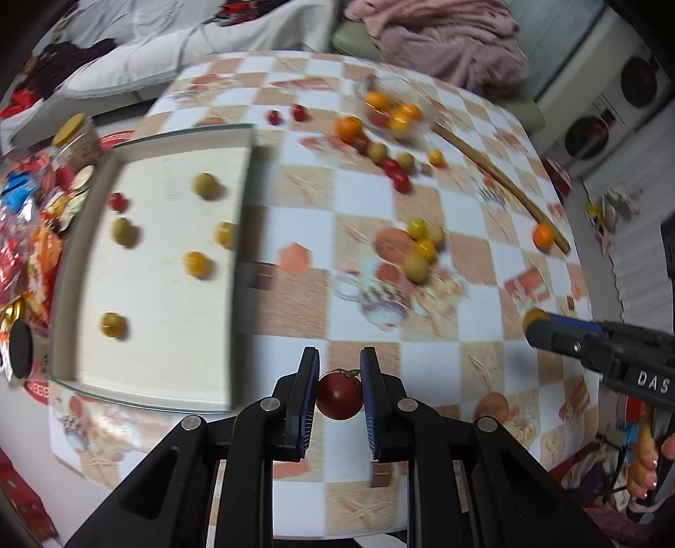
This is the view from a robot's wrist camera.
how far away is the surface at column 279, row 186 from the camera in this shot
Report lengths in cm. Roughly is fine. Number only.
26
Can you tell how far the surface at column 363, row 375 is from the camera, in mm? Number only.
105
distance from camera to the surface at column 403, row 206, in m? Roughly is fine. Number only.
0.28
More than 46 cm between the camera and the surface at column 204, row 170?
No.
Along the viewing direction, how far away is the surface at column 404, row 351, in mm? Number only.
227
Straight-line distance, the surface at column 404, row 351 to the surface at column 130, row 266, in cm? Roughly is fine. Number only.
28
